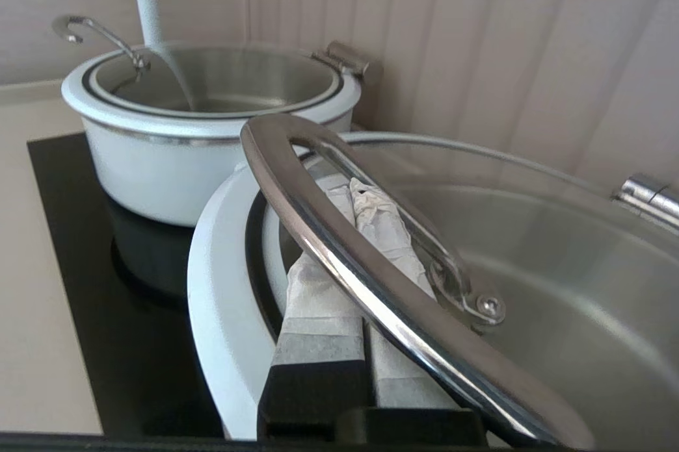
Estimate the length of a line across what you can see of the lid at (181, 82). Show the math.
Actual size ~ 28.0 cm
Endpoints: (88, 82), (339, 82)
Apparent size = 339 - 88 = 251 px
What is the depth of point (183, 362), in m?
0.319
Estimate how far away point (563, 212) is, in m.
0.344
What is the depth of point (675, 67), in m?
0.326
